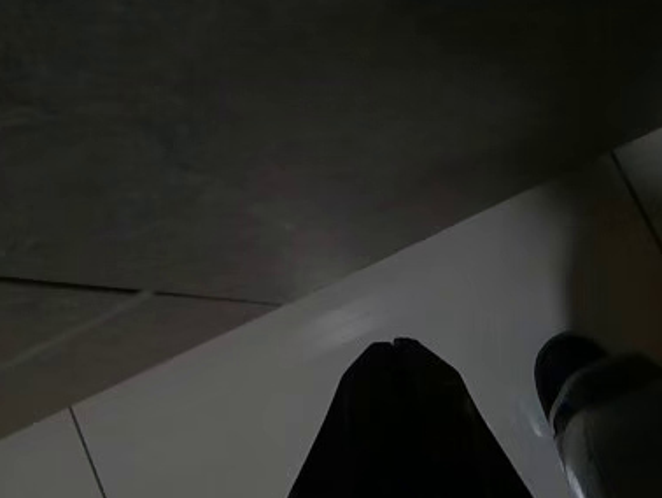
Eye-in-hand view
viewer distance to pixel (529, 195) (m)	0.619
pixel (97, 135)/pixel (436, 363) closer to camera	pixel (436, 363)
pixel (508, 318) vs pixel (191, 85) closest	pixel (191, 85)
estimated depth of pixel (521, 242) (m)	0.623
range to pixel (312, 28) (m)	0.171
